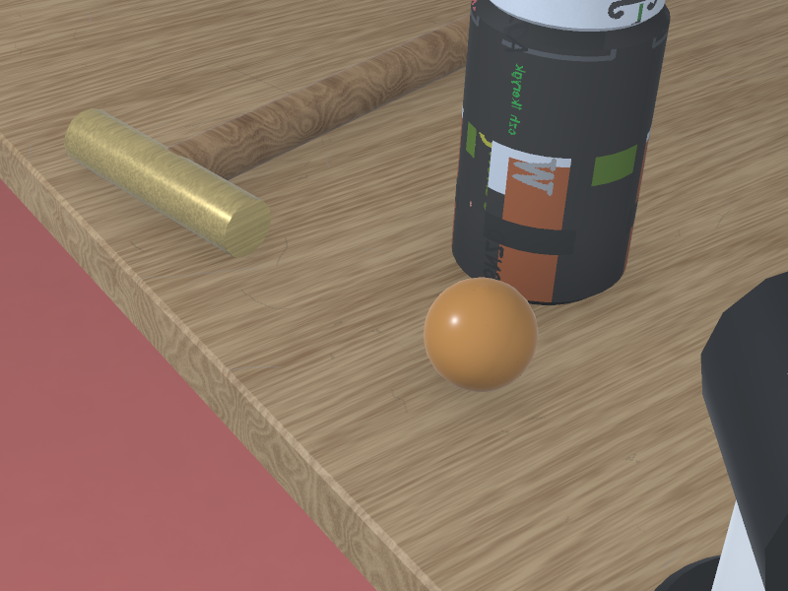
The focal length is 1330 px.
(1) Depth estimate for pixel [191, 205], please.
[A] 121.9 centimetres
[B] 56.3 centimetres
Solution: [B] 56.3 centimetres
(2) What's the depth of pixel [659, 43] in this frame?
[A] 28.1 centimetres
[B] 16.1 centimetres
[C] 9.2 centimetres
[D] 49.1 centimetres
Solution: [D] 49.1 centimetres
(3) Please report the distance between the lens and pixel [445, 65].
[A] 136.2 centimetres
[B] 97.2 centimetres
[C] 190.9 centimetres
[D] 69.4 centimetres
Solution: [D] 69.4 centimetres
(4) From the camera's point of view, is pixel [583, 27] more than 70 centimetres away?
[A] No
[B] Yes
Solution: [A] No
